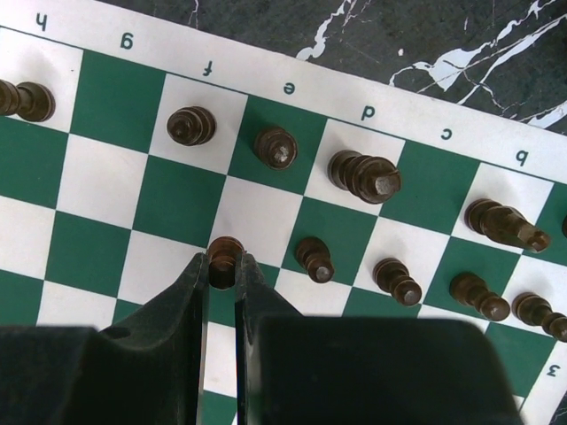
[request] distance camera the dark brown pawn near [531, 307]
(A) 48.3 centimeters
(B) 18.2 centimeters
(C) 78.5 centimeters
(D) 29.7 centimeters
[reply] B
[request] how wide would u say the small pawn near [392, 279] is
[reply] 1.3 centimeters
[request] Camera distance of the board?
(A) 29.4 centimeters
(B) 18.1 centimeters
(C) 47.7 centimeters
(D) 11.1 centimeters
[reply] B
